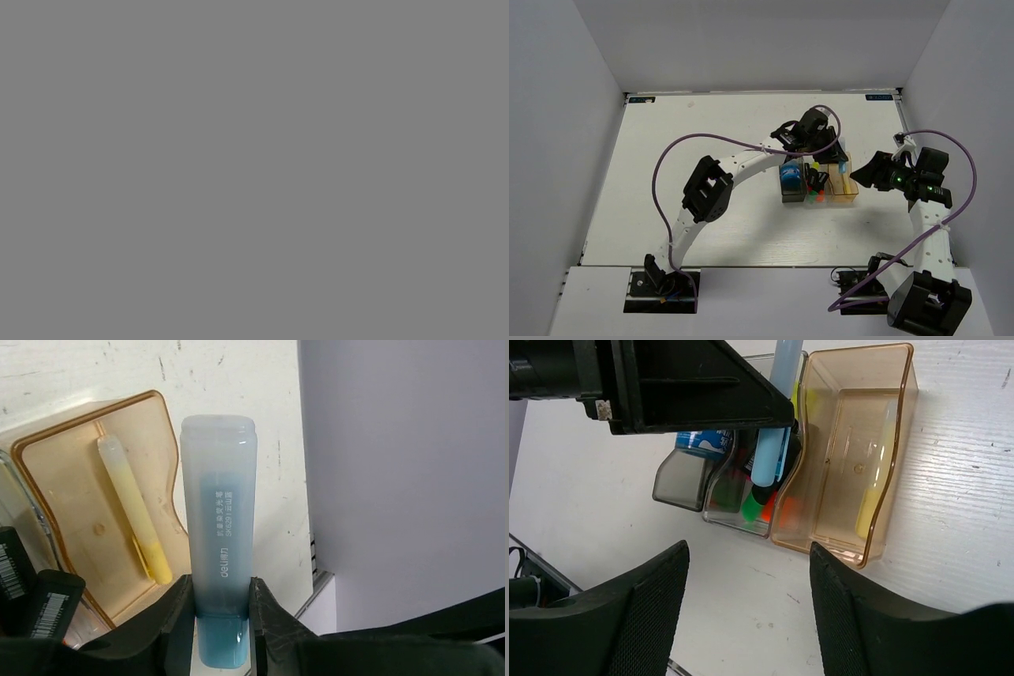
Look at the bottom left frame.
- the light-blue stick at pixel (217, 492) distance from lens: 0.110 meters.
